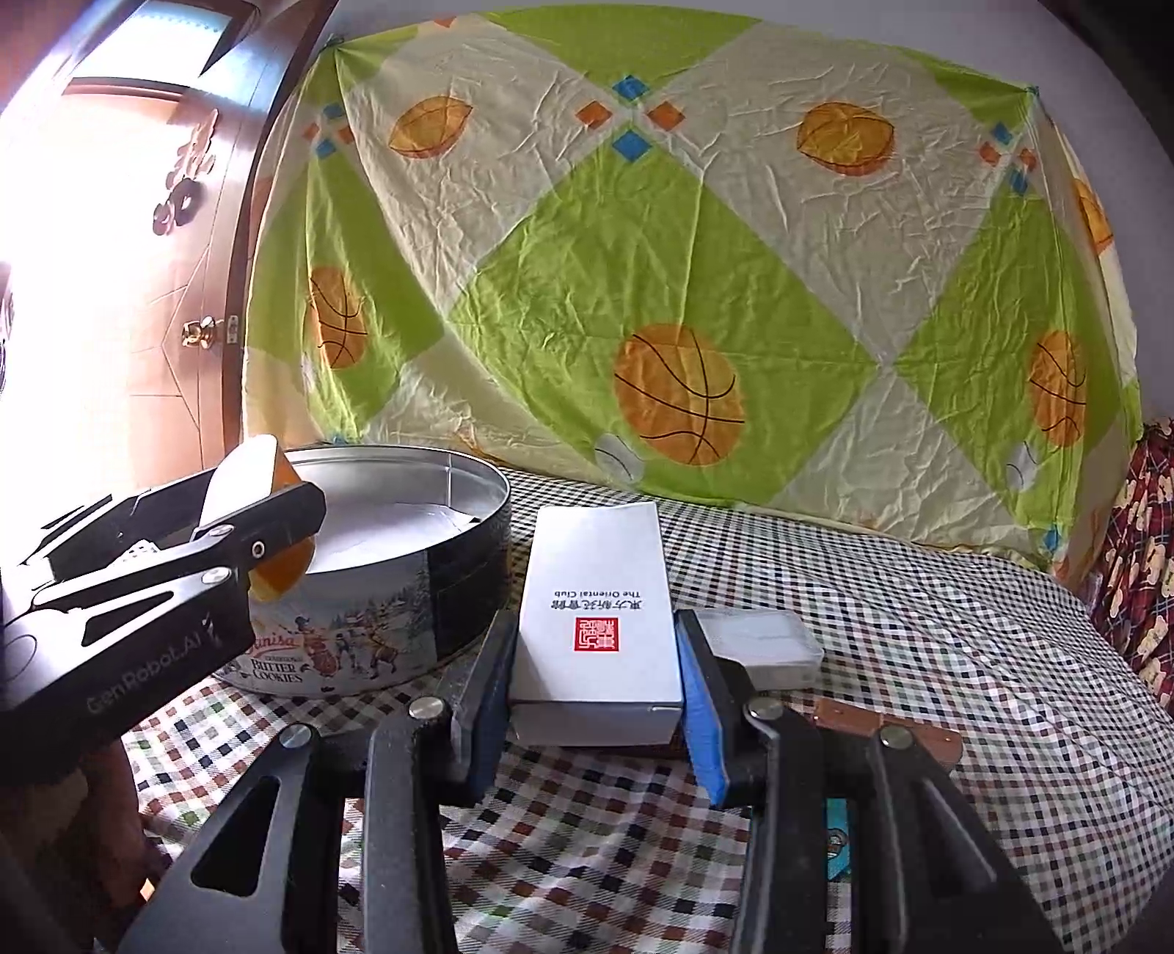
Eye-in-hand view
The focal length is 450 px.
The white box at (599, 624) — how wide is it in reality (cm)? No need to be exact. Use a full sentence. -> A grasp on the white box at (599, 624) requires a jaw opening of about 4 cm.
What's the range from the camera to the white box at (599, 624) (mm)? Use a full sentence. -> The white box at (599, 624) lies at roughly 111 mm from the camera.
